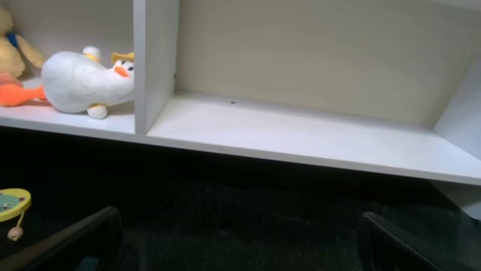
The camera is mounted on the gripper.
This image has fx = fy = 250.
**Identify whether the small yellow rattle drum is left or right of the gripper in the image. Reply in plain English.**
I'm going with left.

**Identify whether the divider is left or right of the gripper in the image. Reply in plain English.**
I'm going with left.

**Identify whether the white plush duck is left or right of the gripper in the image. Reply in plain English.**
I'm going with left.

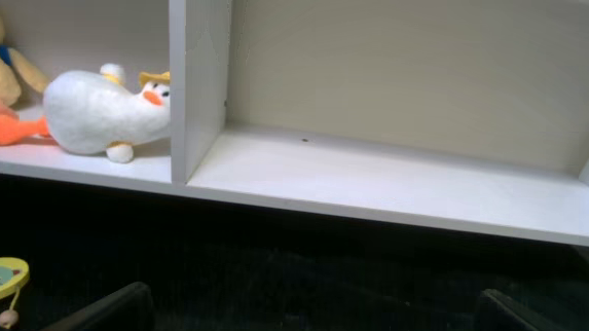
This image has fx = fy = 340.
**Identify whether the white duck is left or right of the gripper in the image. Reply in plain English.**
I'm going with left.

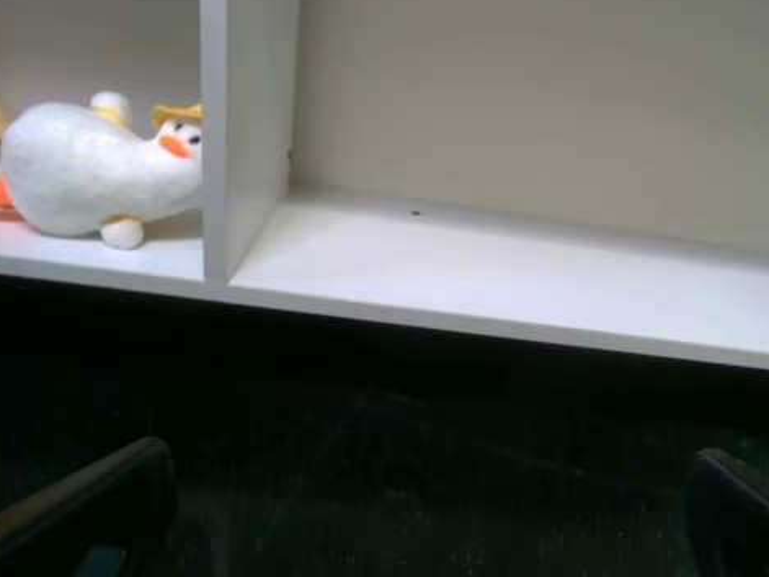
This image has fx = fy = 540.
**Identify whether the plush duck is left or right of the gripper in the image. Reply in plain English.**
I'm going with left.

